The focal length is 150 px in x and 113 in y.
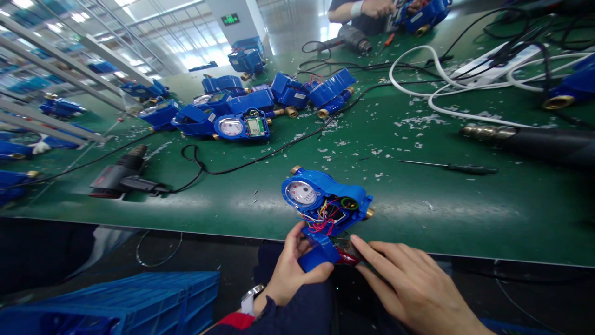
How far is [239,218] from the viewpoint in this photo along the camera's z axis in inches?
13.35

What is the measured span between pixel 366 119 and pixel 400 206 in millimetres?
321

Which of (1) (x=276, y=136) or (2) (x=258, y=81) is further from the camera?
(2) (x=258, y=81)

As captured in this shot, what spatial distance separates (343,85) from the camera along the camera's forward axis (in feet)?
1.32

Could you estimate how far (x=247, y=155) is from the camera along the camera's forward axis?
445 mm

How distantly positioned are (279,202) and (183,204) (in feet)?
0.90

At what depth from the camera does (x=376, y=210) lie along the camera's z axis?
289 millimetres

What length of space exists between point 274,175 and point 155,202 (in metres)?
0.37

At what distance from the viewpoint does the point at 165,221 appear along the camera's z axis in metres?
0.37

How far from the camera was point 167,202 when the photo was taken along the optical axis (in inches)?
16.28

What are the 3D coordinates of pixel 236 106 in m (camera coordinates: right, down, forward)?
(-0.179, -0.257, 0.442)

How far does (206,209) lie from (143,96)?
955 millimetres

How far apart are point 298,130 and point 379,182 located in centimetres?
30.0

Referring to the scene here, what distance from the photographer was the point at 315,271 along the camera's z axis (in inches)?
7.61

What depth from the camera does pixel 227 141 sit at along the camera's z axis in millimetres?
502

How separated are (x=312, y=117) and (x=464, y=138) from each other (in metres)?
0.39

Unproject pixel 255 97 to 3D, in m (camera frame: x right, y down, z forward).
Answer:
(-0.121, -0.289, 0.436)

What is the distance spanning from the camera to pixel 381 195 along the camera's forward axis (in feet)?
1.00

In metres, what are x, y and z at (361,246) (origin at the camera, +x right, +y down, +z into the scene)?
(0.087, 0.135, 0.190)
